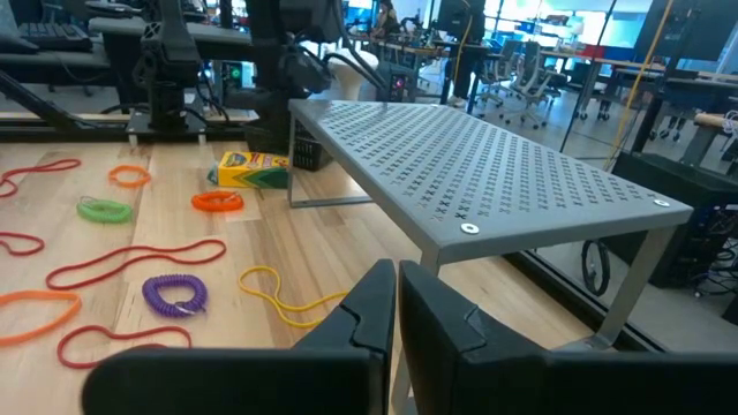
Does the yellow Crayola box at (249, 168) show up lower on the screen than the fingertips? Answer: No.
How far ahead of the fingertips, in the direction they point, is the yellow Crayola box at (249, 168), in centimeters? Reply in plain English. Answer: Around 40.8 centimeters to go.
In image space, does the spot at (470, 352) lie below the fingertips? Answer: Yes.
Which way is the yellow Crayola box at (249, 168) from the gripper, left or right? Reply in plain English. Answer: The answer is left.
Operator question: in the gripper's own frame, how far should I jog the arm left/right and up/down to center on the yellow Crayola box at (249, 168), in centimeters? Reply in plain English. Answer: The gripper should go 17.3 centimeters to the left and 7.3 centimeters down.
